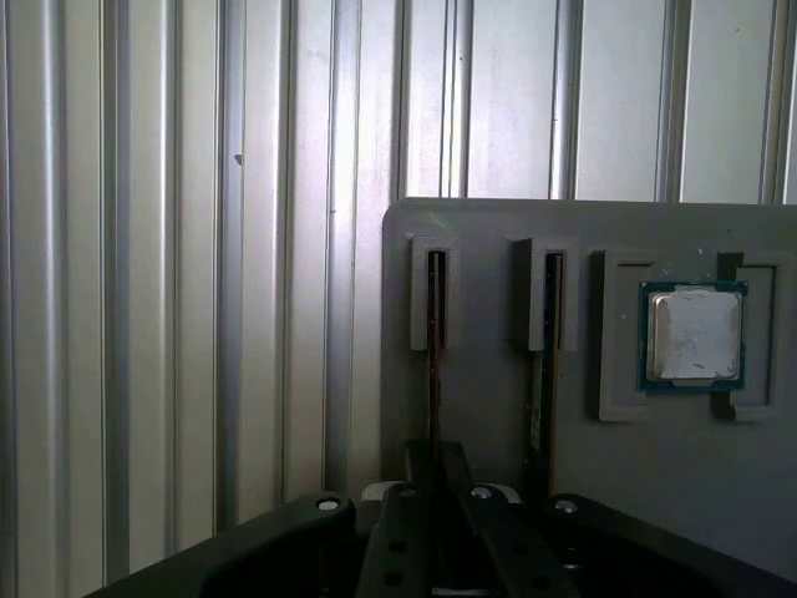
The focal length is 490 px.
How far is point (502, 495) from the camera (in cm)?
11.2
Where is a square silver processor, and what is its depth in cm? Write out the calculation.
Location: (693, 320)
Opposite edges: (693, 384), (696, 286)
Span in pixels = sqrt((696 - 693)^2 + (384 - 286)^2) = 98 px
True span: about 3.3 cm
Distance from the camera = focal length * true span / span in pixels = 490 * 3.3 / 98 = 16.5 cm
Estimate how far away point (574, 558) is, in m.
0.10
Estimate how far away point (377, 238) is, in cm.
17.4
